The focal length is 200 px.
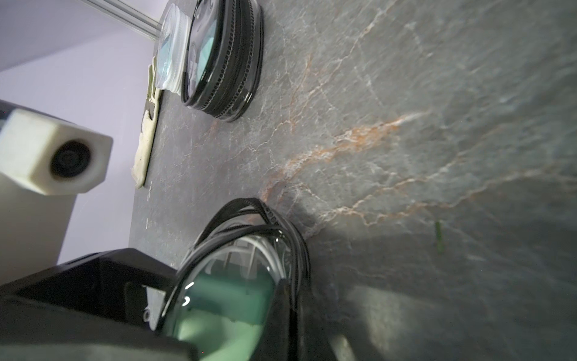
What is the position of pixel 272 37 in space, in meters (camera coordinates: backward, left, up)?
(-0.154, 0.012, 0.102)

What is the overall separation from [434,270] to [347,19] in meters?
0.12

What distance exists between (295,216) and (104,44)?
693mm

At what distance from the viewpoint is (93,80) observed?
0.49 m

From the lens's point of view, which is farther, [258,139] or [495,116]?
[258,139]

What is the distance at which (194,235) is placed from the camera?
0.22 metres

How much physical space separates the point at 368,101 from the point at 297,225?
0.07m

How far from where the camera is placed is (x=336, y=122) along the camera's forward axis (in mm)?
105

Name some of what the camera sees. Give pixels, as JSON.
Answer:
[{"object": "teal charger block", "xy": [224, 301]}, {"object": "coiled white cable", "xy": [265, 251]}]

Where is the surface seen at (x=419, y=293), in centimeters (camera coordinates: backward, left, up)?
(-7.3, -4.7, -3.7)

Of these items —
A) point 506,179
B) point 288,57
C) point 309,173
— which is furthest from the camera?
point 288,57

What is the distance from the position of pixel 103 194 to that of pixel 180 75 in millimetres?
404

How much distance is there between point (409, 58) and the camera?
0.08 metres

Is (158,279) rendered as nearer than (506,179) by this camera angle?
No

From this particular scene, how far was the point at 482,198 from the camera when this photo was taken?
64 mm

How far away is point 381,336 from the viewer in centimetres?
8.1

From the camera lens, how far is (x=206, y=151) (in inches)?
8.58

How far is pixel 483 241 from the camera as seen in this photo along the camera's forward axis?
6.3 centimetres
